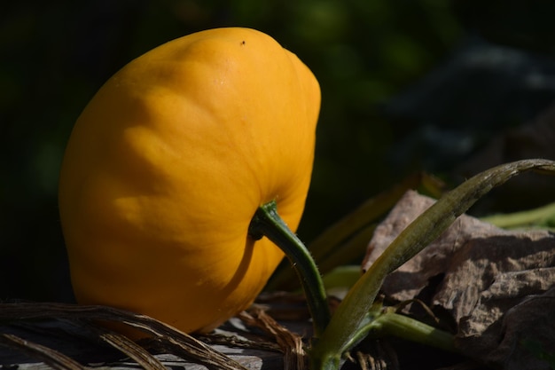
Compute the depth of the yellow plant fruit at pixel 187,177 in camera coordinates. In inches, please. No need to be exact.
I'd estimate 17in.
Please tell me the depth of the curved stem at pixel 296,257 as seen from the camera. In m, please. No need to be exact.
0.47m or so.
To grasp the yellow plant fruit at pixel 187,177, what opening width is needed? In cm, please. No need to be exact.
Maybe 12cm.
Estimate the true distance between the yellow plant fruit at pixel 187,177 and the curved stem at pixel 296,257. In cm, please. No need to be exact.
My estimate is 6cm.
